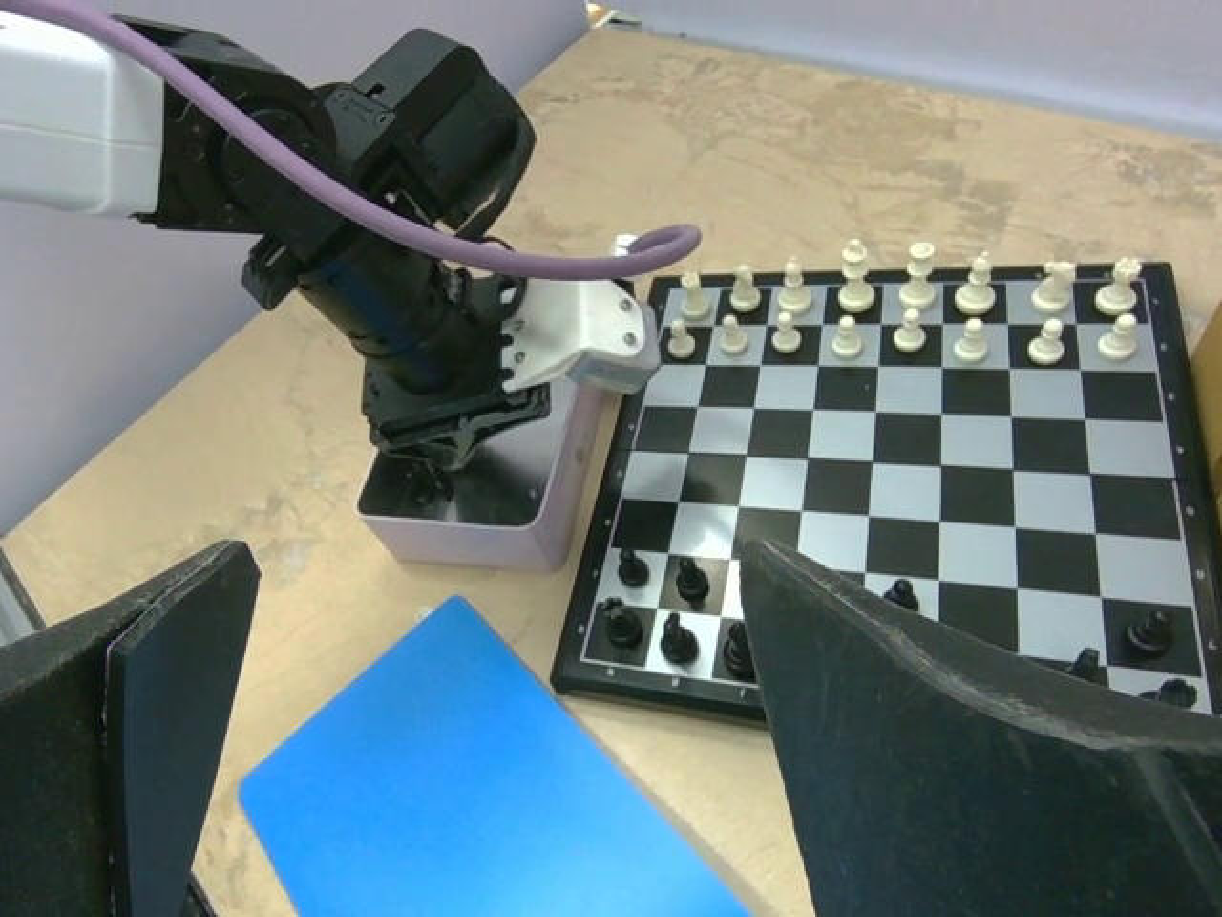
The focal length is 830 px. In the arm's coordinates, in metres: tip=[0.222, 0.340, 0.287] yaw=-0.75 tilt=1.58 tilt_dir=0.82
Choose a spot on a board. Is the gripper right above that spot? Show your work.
Board: pixel (997, 478)
Going straight down, the gripper lands at: (700, 881)
Offset right in the picture ≈ 0.168 m
Offset up in the picture ≈ 0.166 m
Picture right, in the arm's axes = (cos(yaw), sin(yaw)) = (cos(-0.75), sin(-0.75)) = (0.732, -0.682)
Picture up, in the arm's axes = (-sin(yaw), cos(yaw)) = (0.682, 0.732)
Move = offset right × picture right + offset up × picture up = 0.168 × (0.732, -0.682) + 0.166 × (0.682, 0.732) = (0.236, 0.007) m
Target = tip + move = (0.222, 0.340) + (0.236, 0.007) = (0.458, 0.347) m
Distance to move = √(0.236² + 0.007²) = 0.236 m
Lined up (within 0.02 m)? 0.236 ≥ 0.02, so no
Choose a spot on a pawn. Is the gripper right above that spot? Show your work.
Pawn: pixel (1116, 344)
Going straight down, the gripper lands at: (700, 881)
Offset right in the picture ≈ 0.243 m
Offset up in the picture ≈ 0.226 m
Picture right, in the arm's axes = (cos(yaw), sin(yaw)) = (cos(-0.75), sin(-0.75)) = (0.732, -0.682)
Picture up, in the arm's axes = (-sin(yaw), cos(yaw)) = (0.682, 0.732)
Move = offset right × picture right + offset up × picture up = 0.243 × (0.732, -0.682) + 0.226 × (0.682, 0.732) = (0.332, 0.000) m
Target = tip + move = (0.222, 0.340) + (0.332, 0.000) = (0.554, 0.340) m
Distance to move = √(0.332² + 0.000²) = 0.332 m
Lined up (within 0.02 m)? 0.332 ≥ 0.02, so no
